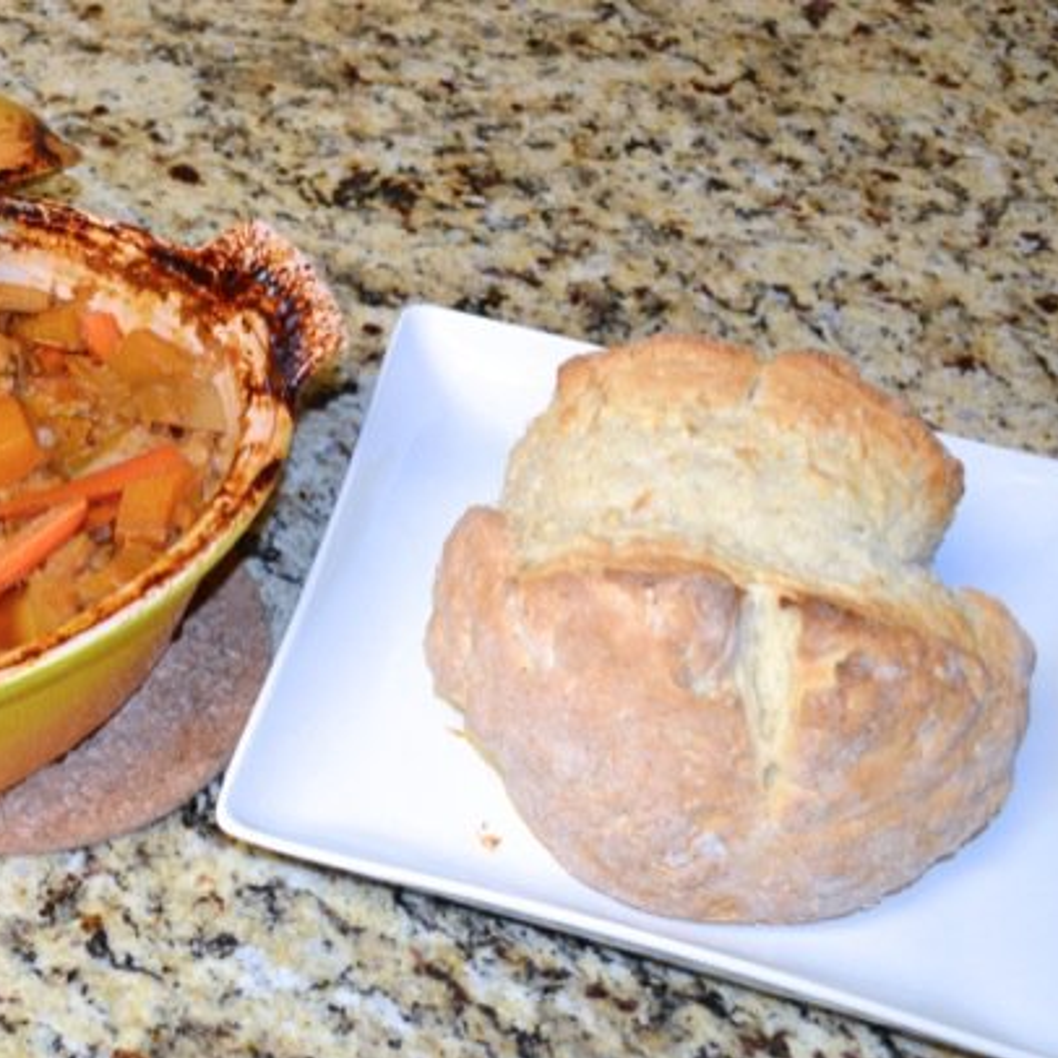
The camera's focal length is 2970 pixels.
**Is the round bread loaf at (x=730, y=639) more distant from the camera than 19 inches? (yes/no)**
yes

**I need the depth offset of the spot at pixel (x=222, y=168) relative to the white square plate at (x=470, y=848), please. Measure in inches. Just the number.**
12

**Along the viewing direction, how far away is the spot at pixel (x=87, y=884) in inches? Just the number.**
34

**Tell me the distance from the viewpoint to the spot at pixel (x=256, y=796). Measure in inches. Just the number.**
33

**camera to the spot at pixel (x=446, y=757) distance pls
Measure in inches. Just the number.**
35

**How far from the round bread loaf at (x=730, y=639) is the white square plate at (x=470, y=848) in inches? Just the number.**
4

